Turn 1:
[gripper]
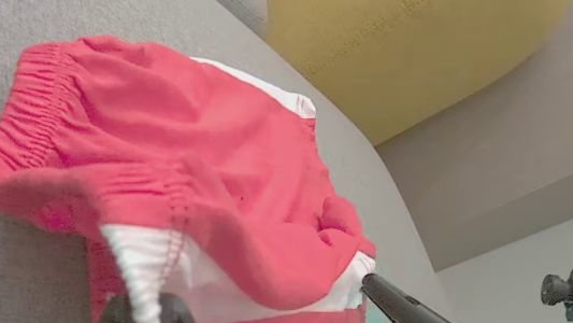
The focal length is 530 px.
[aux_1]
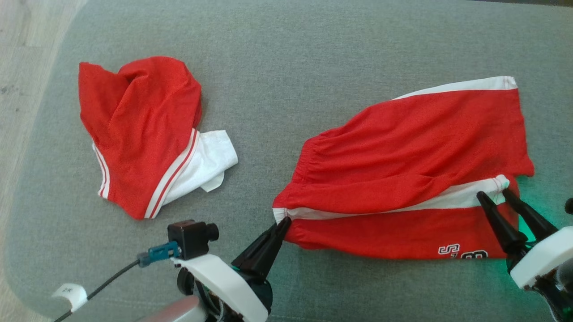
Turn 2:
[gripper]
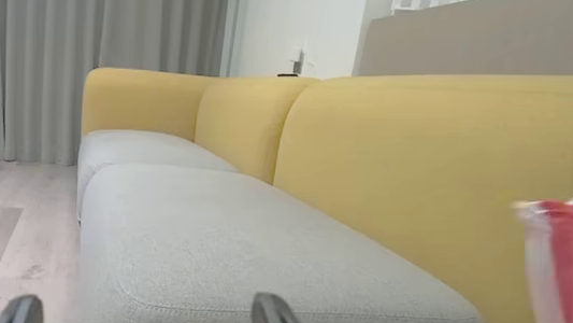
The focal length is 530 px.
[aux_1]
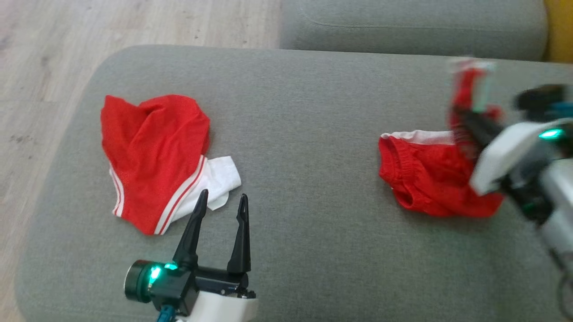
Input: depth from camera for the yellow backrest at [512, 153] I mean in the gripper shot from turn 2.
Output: ~91.4 cm
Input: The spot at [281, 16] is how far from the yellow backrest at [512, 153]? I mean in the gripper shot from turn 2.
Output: ~213.5 cm
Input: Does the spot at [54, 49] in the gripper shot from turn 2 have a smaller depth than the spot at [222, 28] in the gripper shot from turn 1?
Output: no
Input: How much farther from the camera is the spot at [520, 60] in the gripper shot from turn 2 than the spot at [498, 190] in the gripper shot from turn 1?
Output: 45.4 cm
